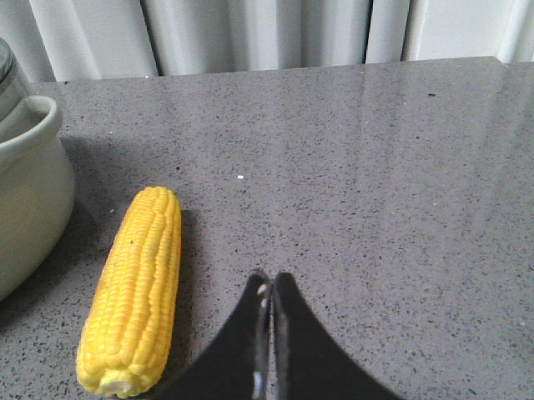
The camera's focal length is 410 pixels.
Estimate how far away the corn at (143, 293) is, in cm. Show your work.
True span: about 4.9 cm
Edge pixels: (97, 282), (175, 301)
Apparent span = sqrt((175 - 97)^2 + (301 - 282)^2) = 80 px
Depth = focal length * true span / apparent span = 410 * 4.9 / 80 = 25.1 cm
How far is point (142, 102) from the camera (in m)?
0.534
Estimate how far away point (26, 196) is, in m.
0.271
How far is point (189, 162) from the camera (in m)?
0.422
